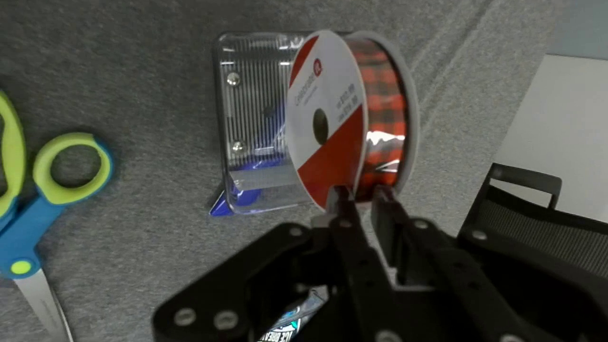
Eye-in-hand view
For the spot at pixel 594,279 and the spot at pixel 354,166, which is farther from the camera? The spot at pixel 354,166
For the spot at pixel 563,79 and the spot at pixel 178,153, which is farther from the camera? The spot at pixel 563,79
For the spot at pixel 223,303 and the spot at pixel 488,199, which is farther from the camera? The spot at pixel 488,199
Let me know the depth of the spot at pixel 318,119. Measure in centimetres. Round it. 19cm
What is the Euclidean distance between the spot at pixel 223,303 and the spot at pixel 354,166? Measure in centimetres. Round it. 10cm
